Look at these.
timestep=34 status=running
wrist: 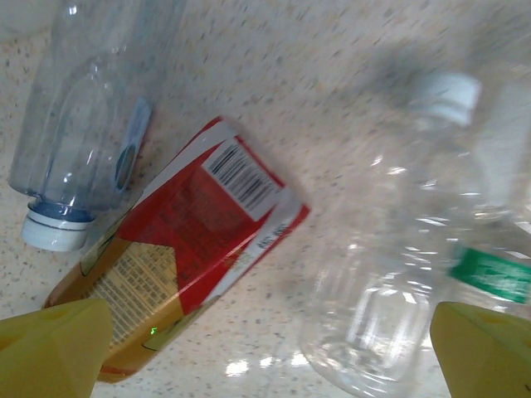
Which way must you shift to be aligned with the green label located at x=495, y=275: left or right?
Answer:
right
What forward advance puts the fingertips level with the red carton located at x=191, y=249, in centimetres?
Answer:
5.0 centimetres
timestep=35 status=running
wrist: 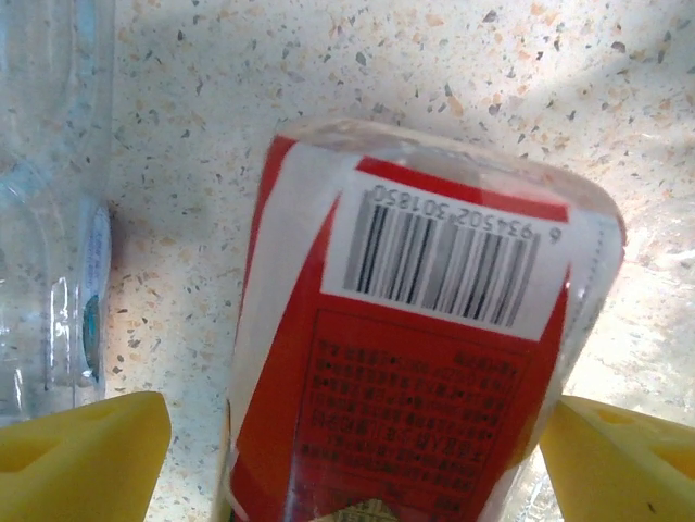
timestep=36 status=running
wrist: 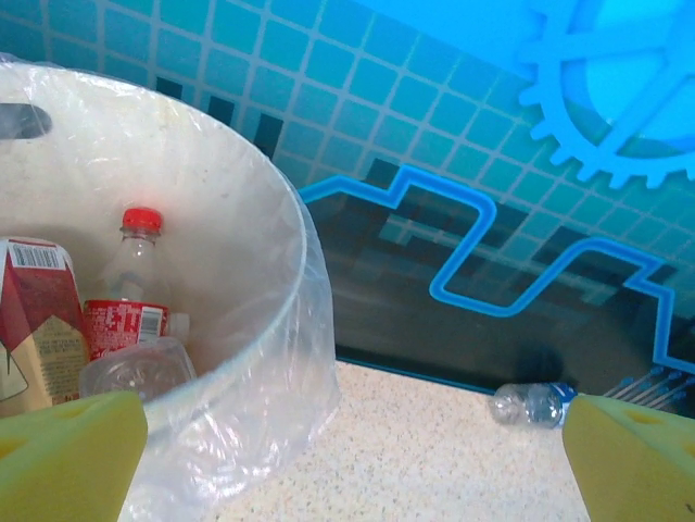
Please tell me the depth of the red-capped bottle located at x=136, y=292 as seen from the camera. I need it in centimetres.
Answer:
34.1 centimetres
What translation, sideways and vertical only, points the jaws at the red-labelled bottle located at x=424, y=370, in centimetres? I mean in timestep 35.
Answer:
right 1.1 centimetres; up 2.7 centimetres
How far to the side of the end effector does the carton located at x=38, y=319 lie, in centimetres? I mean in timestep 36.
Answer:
left 20.2 centimetres
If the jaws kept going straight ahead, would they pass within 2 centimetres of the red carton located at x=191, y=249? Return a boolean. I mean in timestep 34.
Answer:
false
